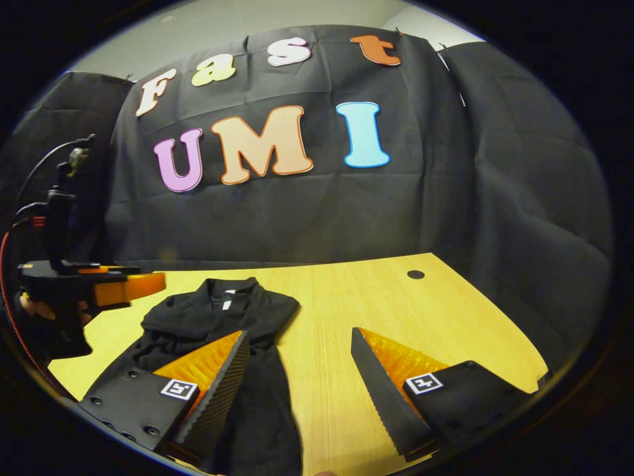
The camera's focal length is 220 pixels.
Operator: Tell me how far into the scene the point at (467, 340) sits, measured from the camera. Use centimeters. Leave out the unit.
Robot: 30.5
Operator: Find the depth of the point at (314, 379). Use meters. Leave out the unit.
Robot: 0.268
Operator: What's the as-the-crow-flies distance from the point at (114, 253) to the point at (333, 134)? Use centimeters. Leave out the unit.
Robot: 138.5
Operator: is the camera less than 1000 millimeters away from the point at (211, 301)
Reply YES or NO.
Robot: YES
